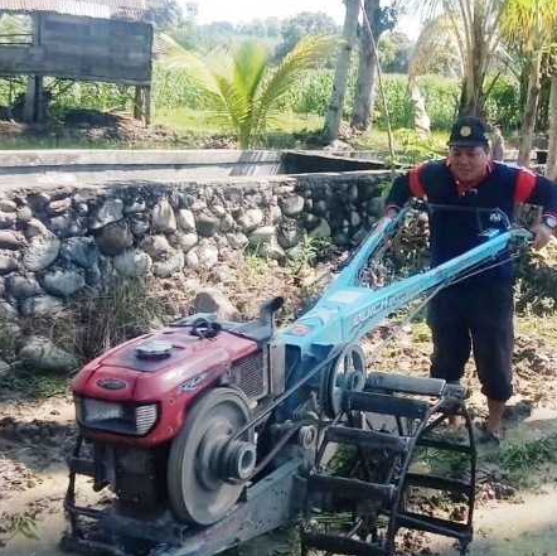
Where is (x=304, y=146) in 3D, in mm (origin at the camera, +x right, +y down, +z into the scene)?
(527, -2666, 20738)

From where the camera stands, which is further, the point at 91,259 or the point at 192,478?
the point at 91,259

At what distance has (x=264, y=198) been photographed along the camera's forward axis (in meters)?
8.80

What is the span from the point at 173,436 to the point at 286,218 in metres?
5.53

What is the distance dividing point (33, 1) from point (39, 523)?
61.2ft

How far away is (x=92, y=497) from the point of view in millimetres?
5151

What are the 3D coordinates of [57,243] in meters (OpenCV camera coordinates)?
(-1.55, -0.24, 7.13)

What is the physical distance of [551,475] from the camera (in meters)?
5.74

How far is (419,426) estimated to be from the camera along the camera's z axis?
13.8 ft

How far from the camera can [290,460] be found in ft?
14.1

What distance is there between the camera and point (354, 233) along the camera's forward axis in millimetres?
9674

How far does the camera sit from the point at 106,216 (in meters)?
7.44

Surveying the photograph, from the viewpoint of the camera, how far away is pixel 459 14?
10.5 meters

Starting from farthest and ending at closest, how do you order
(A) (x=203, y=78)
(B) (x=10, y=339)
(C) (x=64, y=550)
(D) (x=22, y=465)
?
(A) (x=203, y=78) > (B) (x=10, y=339) > (D) (x=22, y=465) > (C) (x=64, y=550)

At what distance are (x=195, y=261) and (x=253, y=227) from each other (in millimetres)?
799

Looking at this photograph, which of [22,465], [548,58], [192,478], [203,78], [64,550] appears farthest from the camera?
[203,78]

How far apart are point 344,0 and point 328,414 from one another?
19.0 m

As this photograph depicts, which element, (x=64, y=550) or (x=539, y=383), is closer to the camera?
(x=64, y=550)

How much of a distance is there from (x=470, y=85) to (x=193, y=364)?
23.9ft

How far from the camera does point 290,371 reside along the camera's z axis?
4453 mm

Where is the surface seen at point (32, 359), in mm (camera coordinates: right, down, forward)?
(-1595, 531, 6573)

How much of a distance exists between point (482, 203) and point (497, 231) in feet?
0.62

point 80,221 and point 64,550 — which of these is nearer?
point 64,550
